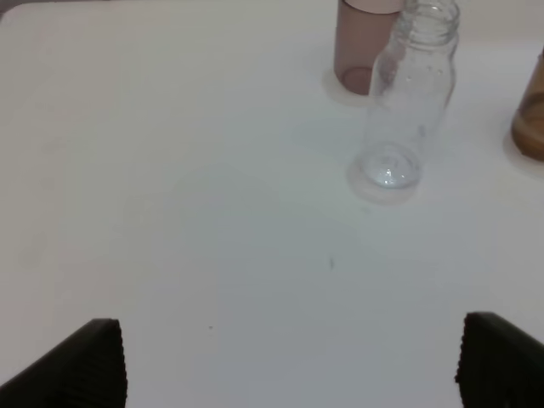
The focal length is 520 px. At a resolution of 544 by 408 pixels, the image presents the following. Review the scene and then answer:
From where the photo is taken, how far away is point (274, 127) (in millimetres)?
494

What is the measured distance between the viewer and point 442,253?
403mm

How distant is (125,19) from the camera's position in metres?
0.611

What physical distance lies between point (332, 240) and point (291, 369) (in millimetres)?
110

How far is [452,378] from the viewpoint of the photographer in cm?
34.0

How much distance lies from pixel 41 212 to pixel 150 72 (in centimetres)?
19.7

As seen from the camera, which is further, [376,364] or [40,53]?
[40,53]

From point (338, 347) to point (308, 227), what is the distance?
0.337 feet

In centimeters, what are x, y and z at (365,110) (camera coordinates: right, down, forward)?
(9.3, -9.0, 51.0)

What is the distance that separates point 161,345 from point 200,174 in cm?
15.8

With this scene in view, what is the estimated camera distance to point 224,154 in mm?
470

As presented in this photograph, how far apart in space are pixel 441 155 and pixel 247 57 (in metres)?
0.233

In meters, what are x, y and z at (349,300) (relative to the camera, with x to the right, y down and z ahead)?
(0.057, 0.072, 0.376)

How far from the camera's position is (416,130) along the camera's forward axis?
0.408 metres

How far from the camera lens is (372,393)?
33.4 cm

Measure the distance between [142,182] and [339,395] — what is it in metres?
0.239

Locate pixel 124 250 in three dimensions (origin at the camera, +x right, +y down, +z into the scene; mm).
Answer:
(-114, 38, 402)

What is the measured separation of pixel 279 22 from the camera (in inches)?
23.98

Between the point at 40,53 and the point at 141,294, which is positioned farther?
the point at 40,53

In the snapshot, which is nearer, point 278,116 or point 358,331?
point 358,331

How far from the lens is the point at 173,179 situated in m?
0.449
